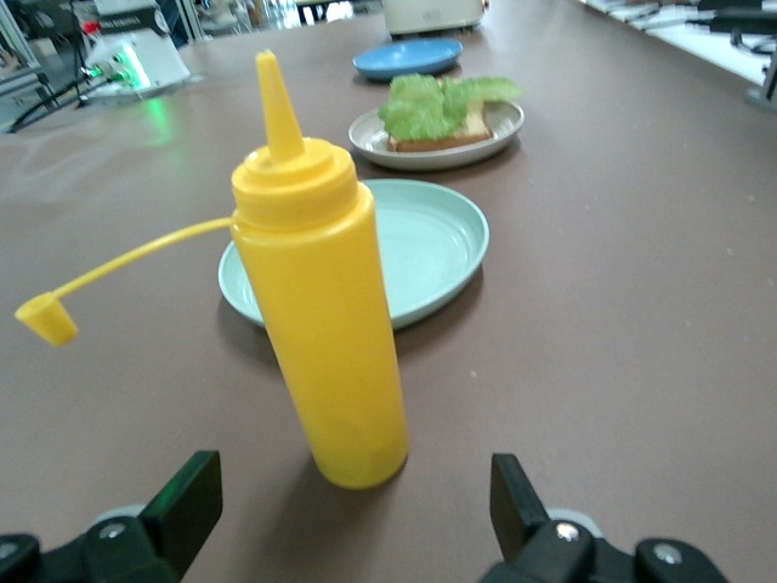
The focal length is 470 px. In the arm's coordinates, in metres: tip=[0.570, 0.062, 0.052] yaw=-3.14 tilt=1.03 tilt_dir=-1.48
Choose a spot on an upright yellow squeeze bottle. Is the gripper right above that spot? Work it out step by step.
Upright yellow squeeze bottle: pixel (322, 317)
Going straight down, the gripper lands at: (384, 536)
Offset right in the image ≈ -0.004 m
Offset up in the image ≈ 0.020 m
Image right, in the arm's axes = (cos(yaw), sin(yaw)) = (cos(-3.14), sin(-3.14)) = (-1.000, -0.002)
Image up, in the arm's axes = (-sin(yaw), cos(yaw)) = (0.002, -1.000)
Move = offset right × image right + offset up × image up = -0.004 × (-1.000, -0.002) + 0.020 × (0.002, -1.000) = (0.004, -0.020) m
New position = tip + move = (0.570, 0.062) + (0.004, -0.020) = (0.574, 0.042) m
Length of the move = √(0.004² + (-0.020)²) = 0.02040 m
Lined up (within 0.02 m)? 0.02040 ≥ 0.02, so no
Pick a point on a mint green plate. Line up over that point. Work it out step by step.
Mint green plate: pixel (431, 243)
Going straight down, the gripper lands at: (384, 536)
Offset right in the image ≈ 0.036 m
Offset up in the image ≈ 0.217 m
Image right, in the arm's axes = (cos(yaw), sin(yaw)) = (cos(-3.14), sin(-3.14)) = (-1.000, -0.002)
Image up, in the arm's axes = (-sin(yaw), cos(yaw)) = (0.002, -1.000)
Move = offset right × image right + offset up × image up = 0.036 × (-1.000, -0.002) + 0.217 × (0.002, -1.000) = (-0.036, -0.217) m
New position = tip + move = (0.570, 0.062) + (-0.036, -0.217) = (0.534, -0.155) m
Length of the move = √((-0.036)² + (-0.217)²) = 0.220 m
Lined up before the move (within 0.02 m)? 0.220 ≥ 0.02, so no
